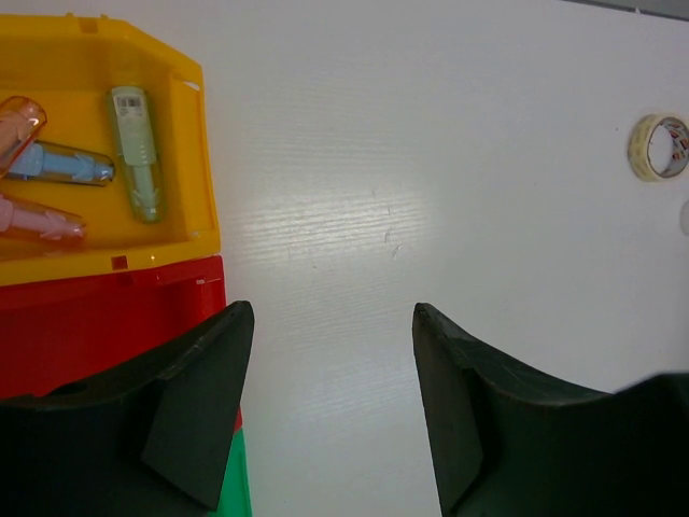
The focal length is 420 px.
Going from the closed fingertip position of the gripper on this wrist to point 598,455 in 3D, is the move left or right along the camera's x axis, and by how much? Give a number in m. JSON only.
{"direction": "right", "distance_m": 0.034}

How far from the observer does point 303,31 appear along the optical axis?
1.030 ft

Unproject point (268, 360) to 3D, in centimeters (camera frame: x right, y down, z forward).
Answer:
(-6.1, 7.5, 32.7)

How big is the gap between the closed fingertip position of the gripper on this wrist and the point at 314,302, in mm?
190

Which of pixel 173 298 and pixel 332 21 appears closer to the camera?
pixel 173 298

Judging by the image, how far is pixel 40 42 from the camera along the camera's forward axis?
195mm

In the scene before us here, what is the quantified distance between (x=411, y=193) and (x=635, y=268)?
0.337m

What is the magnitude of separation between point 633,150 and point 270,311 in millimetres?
454

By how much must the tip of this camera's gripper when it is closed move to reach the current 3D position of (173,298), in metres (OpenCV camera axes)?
(-0.110, 0.007, 0.131)

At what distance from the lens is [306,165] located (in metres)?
0.325

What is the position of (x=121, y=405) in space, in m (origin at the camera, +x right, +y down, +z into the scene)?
(-0.035, 0.022, 0.065)

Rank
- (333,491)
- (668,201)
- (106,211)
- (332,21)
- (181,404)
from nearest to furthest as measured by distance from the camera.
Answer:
(181,404)
(106,211)
(332,21)
(333,491)
(668,201)

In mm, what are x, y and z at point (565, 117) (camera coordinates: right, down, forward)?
(228, -153, 436)

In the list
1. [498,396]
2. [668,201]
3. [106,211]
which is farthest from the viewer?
[668,201]

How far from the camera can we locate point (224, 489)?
0.916 ft

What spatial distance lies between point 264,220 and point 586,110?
0.370 metres

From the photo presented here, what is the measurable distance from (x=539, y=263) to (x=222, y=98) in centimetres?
34.4

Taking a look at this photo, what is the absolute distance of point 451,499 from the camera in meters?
0.098

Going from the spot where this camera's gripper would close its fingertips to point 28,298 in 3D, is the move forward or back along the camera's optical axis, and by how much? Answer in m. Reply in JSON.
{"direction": "forward", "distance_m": 0.044}

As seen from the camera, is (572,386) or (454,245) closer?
(572,386)

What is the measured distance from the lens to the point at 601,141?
1.517ft

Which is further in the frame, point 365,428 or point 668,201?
point 668,201

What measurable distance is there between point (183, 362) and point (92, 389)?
2.0cm

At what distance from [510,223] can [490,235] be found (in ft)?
0.093

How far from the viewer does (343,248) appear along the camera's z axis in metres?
0.344

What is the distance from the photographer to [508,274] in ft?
1.384

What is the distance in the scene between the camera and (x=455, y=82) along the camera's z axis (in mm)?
374
